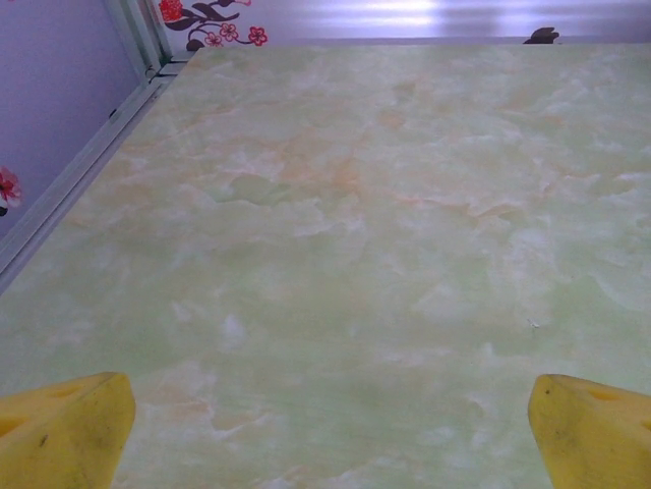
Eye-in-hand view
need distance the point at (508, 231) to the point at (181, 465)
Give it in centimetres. About 19.1 cm
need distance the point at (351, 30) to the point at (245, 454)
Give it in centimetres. About 39.0 cm
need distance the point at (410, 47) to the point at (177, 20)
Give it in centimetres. About 25.1 cm
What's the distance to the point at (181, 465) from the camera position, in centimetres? About 15.2 cm
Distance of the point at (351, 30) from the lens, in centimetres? About 40.0 cm
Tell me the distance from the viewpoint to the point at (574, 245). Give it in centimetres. About 20.8 cm
